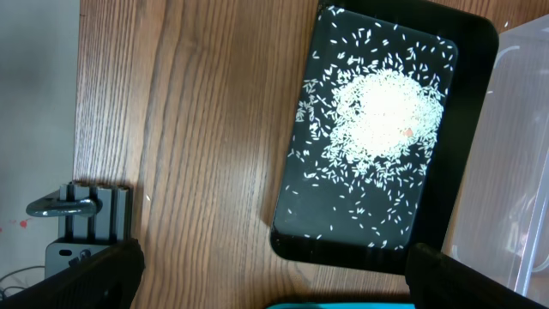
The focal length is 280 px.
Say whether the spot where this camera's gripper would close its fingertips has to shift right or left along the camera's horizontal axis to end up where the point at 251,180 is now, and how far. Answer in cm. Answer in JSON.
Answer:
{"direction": "left", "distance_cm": 2.4}

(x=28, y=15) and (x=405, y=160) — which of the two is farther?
(x=28, y=15)

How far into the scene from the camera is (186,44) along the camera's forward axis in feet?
0.899

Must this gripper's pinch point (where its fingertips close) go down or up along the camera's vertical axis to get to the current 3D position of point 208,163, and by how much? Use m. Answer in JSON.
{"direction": "up", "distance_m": 0.025}

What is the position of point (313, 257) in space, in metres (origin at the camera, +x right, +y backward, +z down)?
(0.040, -0.293, 0.107)

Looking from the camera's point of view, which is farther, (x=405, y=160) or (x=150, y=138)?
(x=405, y=160)

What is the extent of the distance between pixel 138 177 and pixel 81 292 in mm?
238

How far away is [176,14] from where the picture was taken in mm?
269

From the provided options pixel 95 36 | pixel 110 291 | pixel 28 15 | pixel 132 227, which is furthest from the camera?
pixel 28 15

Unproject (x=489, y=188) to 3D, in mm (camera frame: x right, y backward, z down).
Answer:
(262, -338, 41)

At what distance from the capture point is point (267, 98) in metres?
0.291

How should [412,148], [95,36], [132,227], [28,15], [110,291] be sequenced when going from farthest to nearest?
[28,15]
[412,148]
[132,227]
[95,36]
[110,291]

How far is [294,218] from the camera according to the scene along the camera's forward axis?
12.18 inches

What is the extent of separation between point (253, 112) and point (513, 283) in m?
0.402

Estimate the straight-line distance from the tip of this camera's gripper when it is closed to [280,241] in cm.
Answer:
21.7

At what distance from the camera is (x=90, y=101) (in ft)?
0.884

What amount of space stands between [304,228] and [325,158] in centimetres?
8.2

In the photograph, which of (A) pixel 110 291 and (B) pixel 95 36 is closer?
(A) pixel 110 291

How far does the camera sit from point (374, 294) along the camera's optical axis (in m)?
0.339

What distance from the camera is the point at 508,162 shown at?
33.6 centimetres

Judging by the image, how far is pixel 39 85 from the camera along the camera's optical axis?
2.405ft

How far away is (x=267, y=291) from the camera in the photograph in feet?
1.049

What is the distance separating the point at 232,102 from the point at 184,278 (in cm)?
19.9

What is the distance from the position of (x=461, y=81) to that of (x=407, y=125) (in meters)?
0.074

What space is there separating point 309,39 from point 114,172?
24.2cm

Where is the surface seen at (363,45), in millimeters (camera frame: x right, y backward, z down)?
(93, -293, -116)

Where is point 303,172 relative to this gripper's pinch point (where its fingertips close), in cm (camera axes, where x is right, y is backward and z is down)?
(3.1, -20.8, -1.5)
